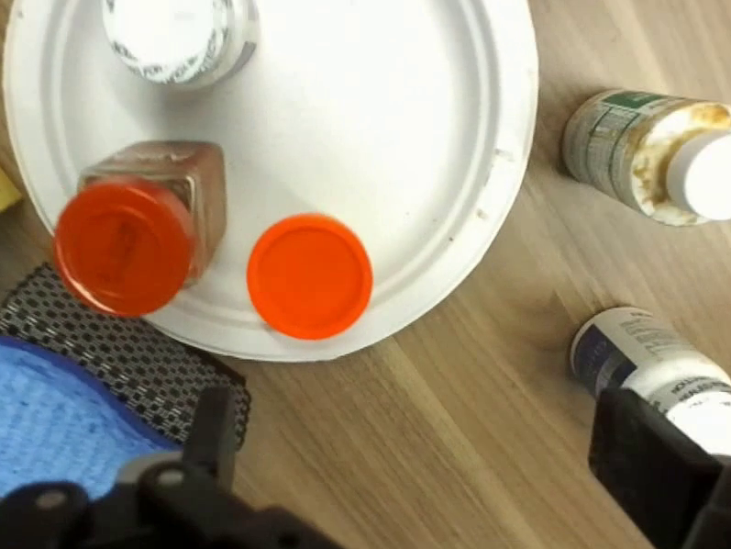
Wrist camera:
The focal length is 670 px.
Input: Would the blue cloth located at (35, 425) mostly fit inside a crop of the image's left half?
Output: Yes.
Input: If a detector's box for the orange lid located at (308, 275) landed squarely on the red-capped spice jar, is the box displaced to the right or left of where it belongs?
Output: Left.
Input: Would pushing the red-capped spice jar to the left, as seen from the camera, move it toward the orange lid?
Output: No.
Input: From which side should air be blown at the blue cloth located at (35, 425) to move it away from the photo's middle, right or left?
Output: Right.
